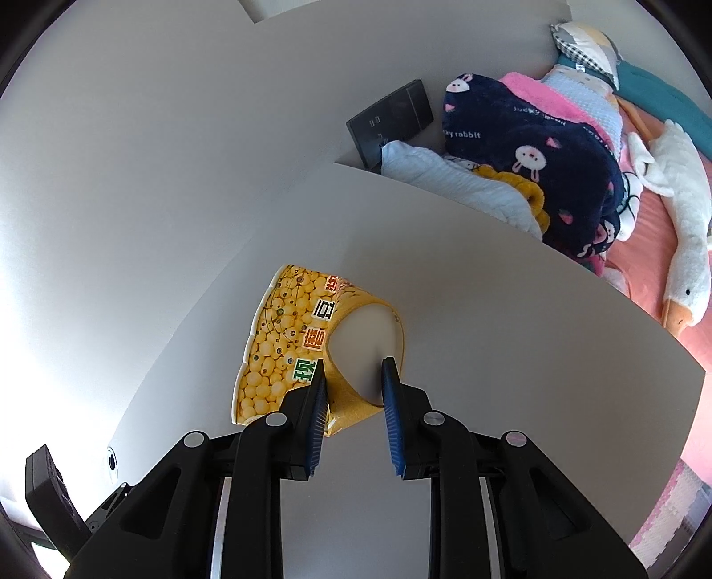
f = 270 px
The depth of point column 297, row 180 is 32 cm.
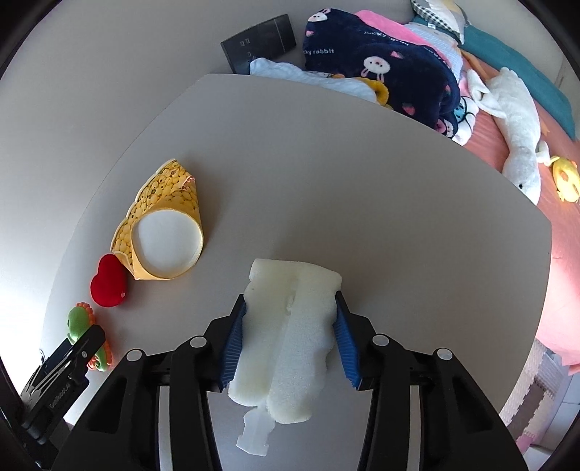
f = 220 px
The depth of point column 316, row 161 is 16 cm.
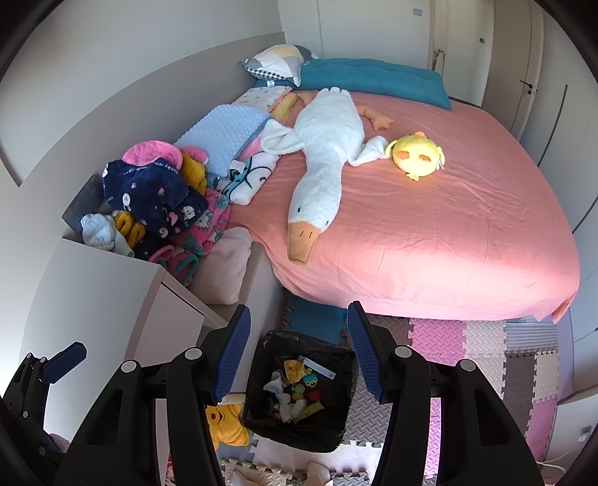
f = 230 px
The depth of point column 305, row 380 is 79 cm.
